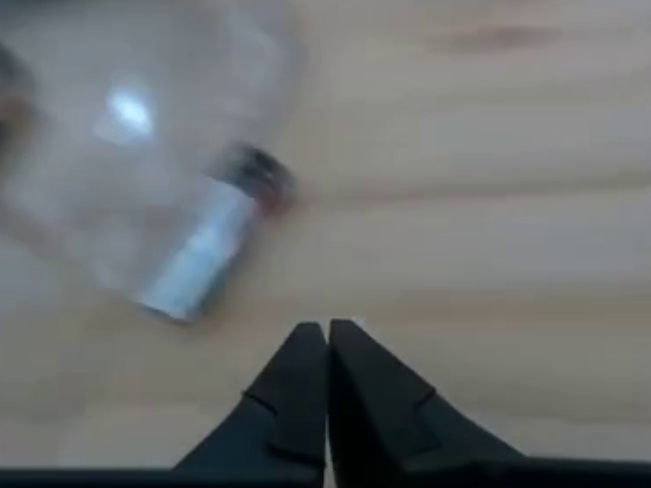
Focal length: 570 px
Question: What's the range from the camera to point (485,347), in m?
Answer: Its depth is about 0.118 m.

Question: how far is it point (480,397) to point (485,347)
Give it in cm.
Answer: I'd say 1.0 cm.

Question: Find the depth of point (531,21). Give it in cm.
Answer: Point (531,21) sits about 15.7 cm away.

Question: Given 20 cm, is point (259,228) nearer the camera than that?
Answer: Yep.

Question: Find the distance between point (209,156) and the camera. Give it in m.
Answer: Maybe 0.159 m.

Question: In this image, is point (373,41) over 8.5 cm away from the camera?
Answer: Yep.

